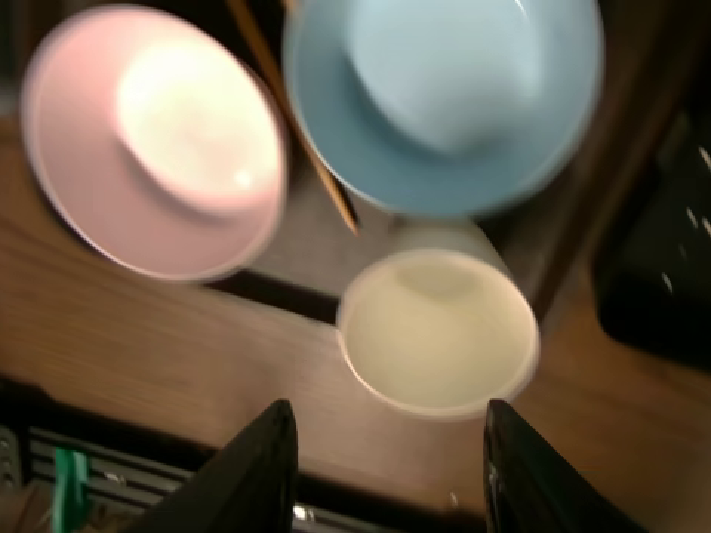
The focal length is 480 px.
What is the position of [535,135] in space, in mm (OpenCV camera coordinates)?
(78, -57, 203)

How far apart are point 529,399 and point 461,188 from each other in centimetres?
15.0

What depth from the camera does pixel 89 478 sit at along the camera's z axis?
1.133ft

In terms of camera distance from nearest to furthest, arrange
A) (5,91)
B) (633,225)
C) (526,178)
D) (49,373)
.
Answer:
1. (526,178)
2. (633,225)
3. (5,91)
4. (49,373)

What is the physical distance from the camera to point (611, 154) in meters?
0.223

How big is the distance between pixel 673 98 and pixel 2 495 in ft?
1.595

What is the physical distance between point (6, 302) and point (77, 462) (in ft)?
0.389

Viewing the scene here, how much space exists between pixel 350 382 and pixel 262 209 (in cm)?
12.7

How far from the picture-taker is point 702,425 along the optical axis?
0.892ft

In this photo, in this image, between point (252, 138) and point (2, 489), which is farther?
point (2, 489)

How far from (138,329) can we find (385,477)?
0.636ft

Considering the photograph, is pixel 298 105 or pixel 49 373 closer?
pixel 298 105

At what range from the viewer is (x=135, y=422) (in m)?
0.354

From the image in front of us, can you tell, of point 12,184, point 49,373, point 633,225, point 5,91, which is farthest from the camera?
point 49,373

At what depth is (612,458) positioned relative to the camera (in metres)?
0.292

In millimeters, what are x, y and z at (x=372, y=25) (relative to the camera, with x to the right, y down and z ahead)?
(8, -112, 221)

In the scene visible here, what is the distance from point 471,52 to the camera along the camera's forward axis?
0.703 ft

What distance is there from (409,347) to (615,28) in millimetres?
168

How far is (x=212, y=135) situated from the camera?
0.831 feet

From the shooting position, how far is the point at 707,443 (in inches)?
10.88

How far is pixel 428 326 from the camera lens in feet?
0.740

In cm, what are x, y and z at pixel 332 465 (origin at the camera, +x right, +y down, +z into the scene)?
(-1.6, 13.9, 33.8)
